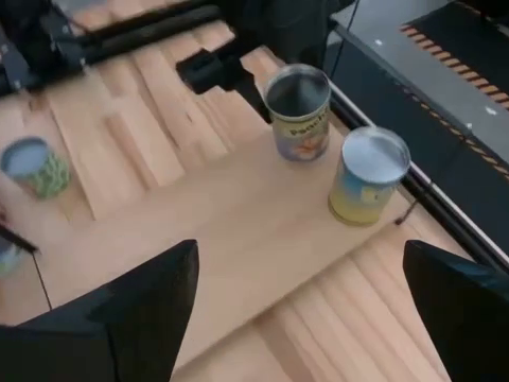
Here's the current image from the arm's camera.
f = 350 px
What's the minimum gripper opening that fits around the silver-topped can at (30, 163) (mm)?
58
